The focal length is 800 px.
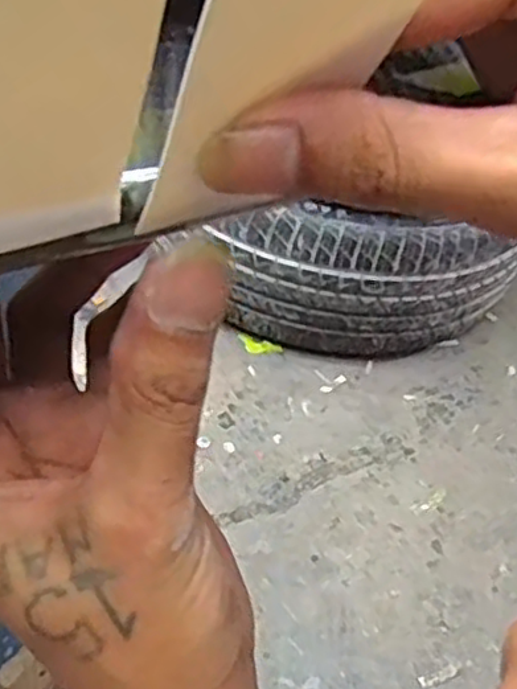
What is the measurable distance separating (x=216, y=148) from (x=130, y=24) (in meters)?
0.035

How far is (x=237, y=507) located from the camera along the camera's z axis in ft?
3.484

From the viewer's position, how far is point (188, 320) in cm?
16.7

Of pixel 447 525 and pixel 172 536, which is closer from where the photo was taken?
pixel 172 536

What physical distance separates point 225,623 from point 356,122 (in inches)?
4.66

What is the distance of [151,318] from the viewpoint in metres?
0.166

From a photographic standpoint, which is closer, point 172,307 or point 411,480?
point 172,307

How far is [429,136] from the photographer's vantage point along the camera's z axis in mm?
148

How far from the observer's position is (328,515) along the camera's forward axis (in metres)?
1.064

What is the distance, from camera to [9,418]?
0.212 metres

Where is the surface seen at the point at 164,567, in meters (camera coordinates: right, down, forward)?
(-0.021, 0.050, 0.177)

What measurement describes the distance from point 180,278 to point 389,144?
0.048 metres

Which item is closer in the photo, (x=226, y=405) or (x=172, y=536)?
(x=172, y=536)

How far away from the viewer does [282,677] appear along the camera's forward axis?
0.892 meters

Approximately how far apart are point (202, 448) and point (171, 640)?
3.127 ft

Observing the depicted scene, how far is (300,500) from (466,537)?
0.740ft

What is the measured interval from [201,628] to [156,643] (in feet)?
0.037

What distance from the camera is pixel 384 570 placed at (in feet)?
3.331

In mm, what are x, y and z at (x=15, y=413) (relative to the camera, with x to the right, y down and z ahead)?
(-67, 19, 214)

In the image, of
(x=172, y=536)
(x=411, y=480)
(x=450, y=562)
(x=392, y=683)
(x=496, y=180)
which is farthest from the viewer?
(x=411, y=480)

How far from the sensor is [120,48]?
0.122 meters

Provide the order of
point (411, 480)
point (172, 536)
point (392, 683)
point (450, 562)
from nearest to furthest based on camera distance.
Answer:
point (172, 536), point (392, 683), point (450, 562), point (411, 480)

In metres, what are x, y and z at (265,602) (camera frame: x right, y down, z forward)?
(0.008, 0.313, 0.957)
